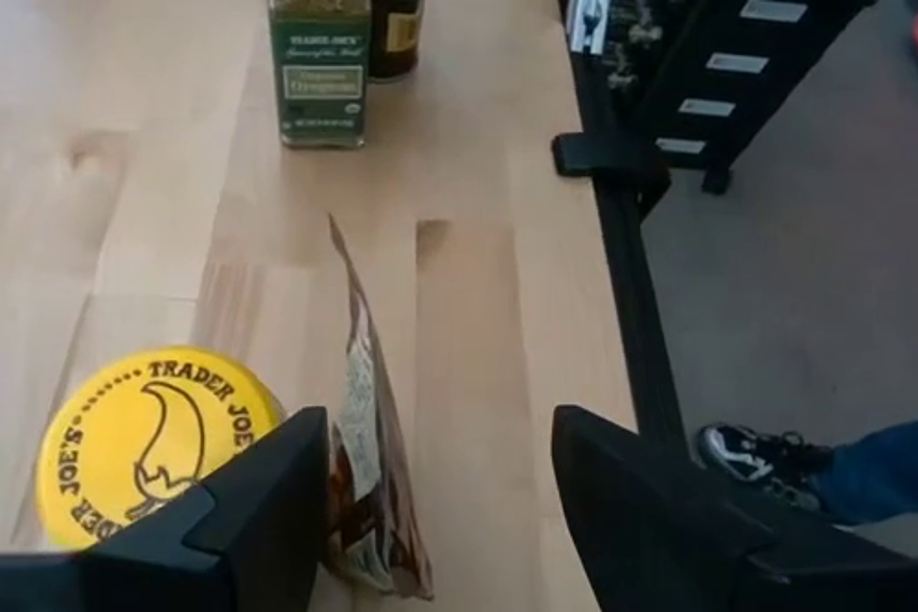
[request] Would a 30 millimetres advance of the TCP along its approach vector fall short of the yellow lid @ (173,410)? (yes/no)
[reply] No.
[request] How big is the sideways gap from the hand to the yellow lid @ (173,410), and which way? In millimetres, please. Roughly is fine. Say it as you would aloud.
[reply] Left: fifty-two millimetres.
